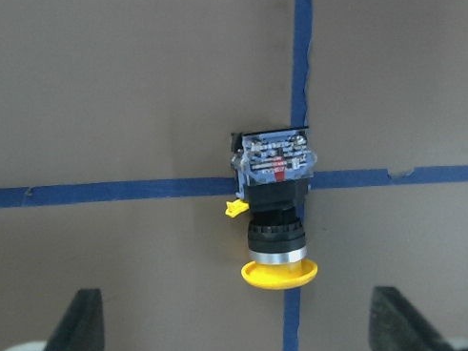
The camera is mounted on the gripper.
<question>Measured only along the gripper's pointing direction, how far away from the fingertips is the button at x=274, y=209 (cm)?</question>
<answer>Approximately 6.0 cm</answer>
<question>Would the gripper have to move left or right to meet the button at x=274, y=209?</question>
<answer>Right</answer>
